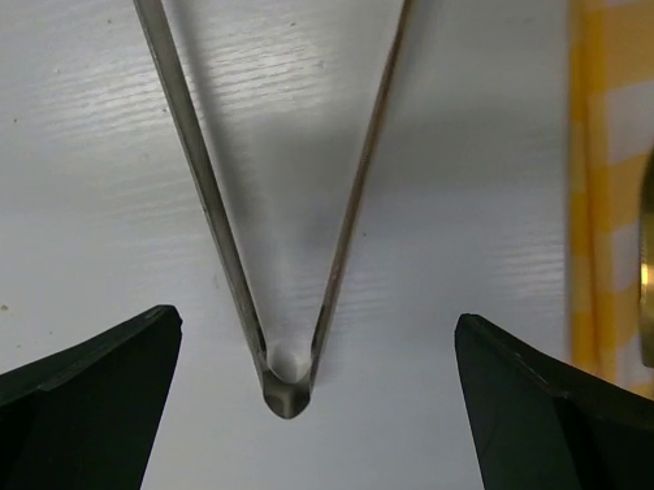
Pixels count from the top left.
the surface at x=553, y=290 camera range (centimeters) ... 21.2
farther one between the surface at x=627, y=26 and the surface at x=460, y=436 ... surface at x=460, y=436
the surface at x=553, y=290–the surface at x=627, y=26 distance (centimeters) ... 10.1
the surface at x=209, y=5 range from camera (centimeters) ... 18.3
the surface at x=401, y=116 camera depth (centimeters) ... 19.2
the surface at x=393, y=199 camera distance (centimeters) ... 20.3
